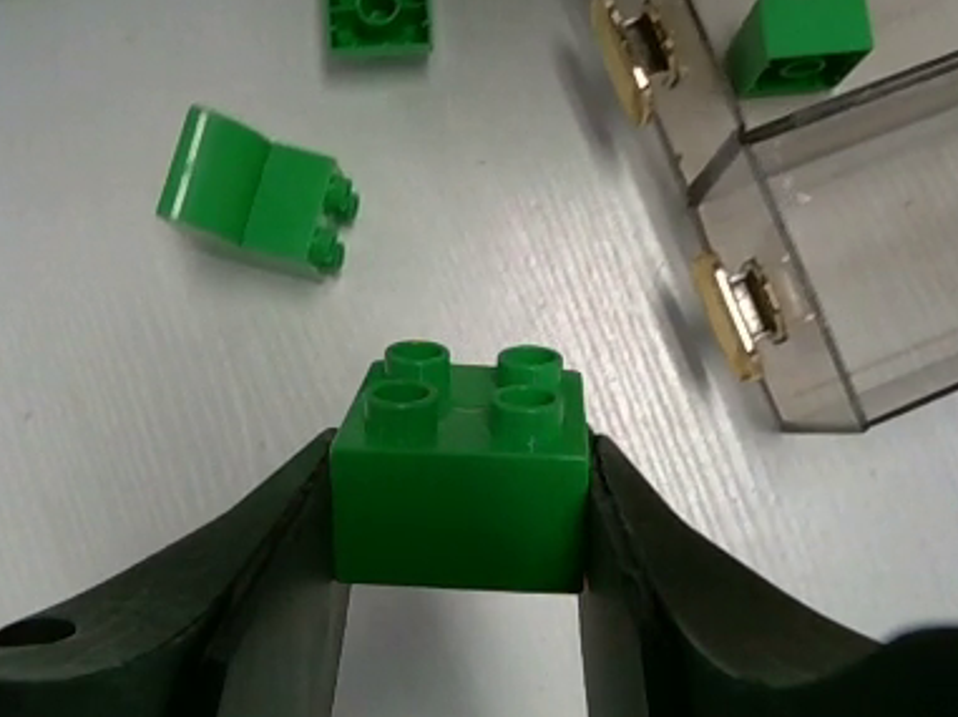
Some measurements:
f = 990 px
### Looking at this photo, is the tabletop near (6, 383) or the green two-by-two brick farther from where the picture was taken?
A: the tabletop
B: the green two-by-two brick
A

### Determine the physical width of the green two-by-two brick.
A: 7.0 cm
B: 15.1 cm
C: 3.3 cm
C

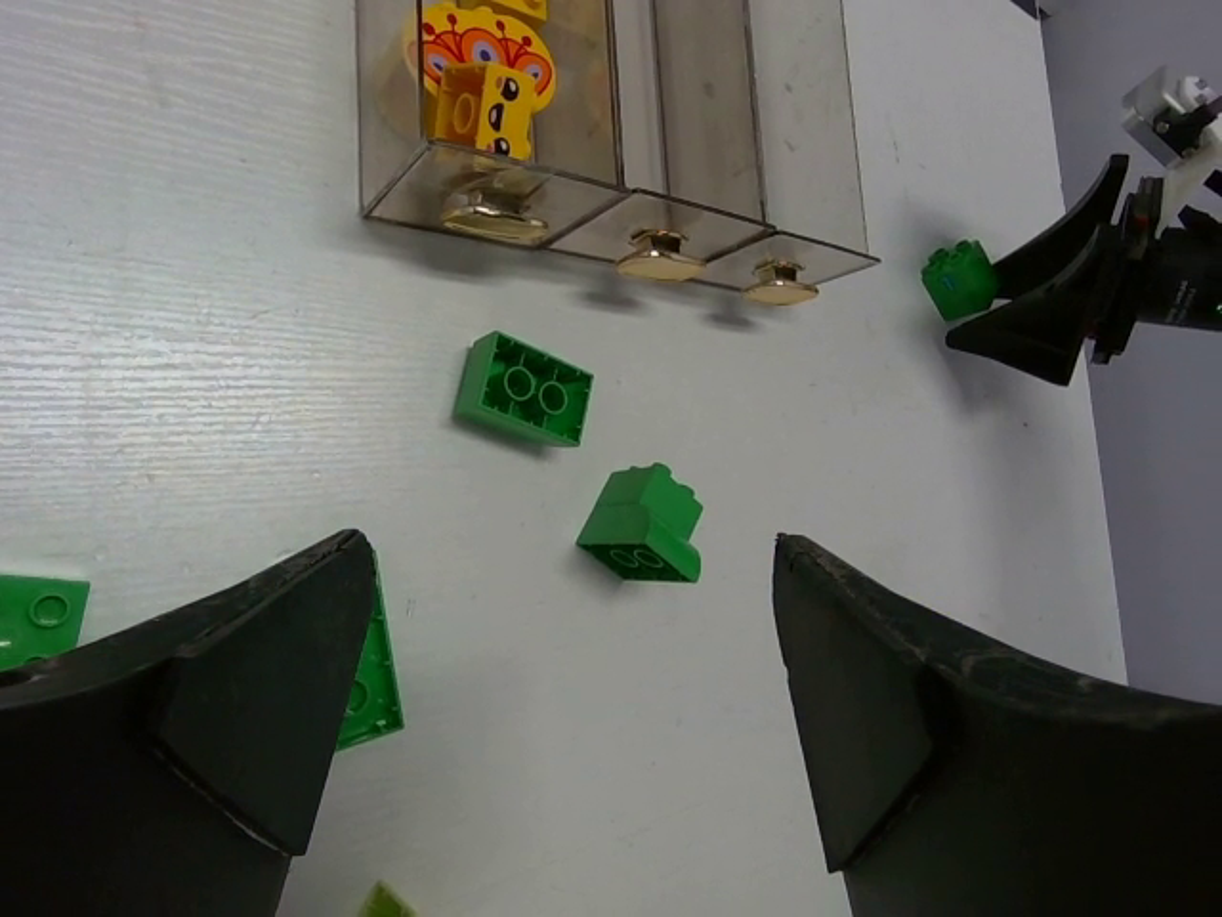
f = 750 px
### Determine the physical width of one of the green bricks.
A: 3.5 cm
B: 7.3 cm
A

